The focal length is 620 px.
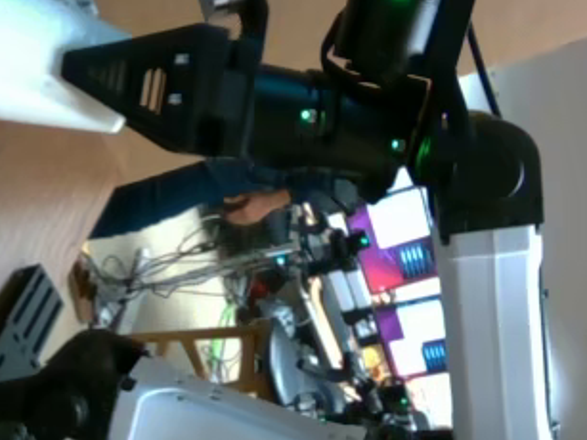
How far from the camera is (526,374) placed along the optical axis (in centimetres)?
41.7

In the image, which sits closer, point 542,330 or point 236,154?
point 236,154

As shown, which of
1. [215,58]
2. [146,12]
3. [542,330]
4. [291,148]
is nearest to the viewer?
[215,58]

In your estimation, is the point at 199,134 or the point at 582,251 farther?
the point at 582,251

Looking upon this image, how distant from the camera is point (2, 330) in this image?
1.783 feet

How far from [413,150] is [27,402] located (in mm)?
331

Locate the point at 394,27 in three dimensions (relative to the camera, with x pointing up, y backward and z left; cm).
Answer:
(10.6, -35.8, -5.4)

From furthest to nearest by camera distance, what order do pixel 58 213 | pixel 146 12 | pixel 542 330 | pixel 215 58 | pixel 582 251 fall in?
pixel 582 251 > pixel 146 12 > pixel 58 213 > pixel 542 330 > pixel 215 58

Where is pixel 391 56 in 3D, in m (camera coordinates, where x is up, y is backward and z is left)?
(0.091, -0.363, -0.052)

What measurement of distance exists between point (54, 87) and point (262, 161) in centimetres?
12.6

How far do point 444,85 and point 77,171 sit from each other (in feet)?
1.94

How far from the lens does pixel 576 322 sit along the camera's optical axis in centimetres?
406.5

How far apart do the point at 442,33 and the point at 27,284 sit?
460 millimetres

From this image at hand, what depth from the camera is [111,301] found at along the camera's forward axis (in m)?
2.48

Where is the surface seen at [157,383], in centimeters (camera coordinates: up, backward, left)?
(-12.3, -45.3, 10.2)

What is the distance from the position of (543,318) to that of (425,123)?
0.481ft

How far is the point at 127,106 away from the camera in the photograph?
318mm

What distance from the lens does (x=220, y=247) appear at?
114.63 inches

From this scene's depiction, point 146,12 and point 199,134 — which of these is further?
point 146,12

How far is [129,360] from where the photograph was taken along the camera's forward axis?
46.7 cm

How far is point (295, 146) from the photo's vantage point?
366 mm

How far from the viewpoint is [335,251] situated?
284.5 cm

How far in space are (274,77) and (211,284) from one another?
2.74 m
